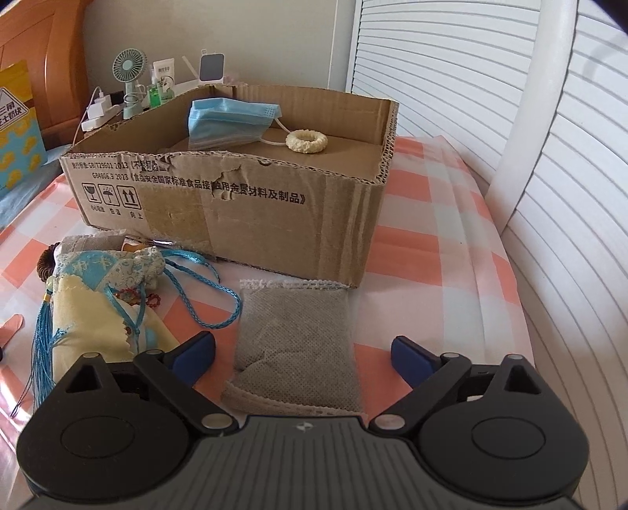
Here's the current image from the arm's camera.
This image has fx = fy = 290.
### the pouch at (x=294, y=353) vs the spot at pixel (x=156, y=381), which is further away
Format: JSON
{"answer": "pouch at (x=294, y=353)"}

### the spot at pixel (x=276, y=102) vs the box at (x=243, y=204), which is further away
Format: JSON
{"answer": "spot at pixel (x=276, y=102)"}

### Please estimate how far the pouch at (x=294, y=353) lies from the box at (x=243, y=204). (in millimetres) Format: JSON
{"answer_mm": 84}

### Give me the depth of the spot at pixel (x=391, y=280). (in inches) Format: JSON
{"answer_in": 7.6}

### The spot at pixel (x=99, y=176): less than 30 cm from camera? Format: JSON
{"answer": true}

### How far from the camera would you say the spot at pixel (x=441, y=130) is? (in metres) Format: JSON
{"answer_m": 0.435}

